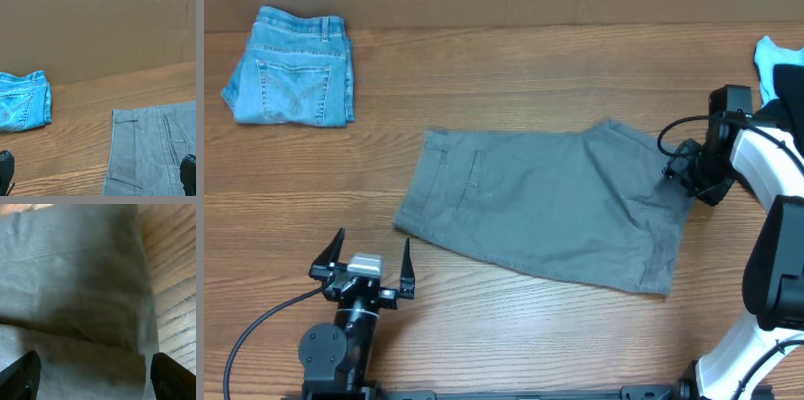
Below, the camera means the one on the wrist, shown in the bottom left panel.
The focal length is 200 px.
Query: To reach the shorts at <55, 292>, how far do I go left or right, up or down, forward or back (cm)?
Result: To get to the shorts at <55, 292>: 2.2 centimetres to the left, 2.6 centimetres up and 2.5 centimetres forward.
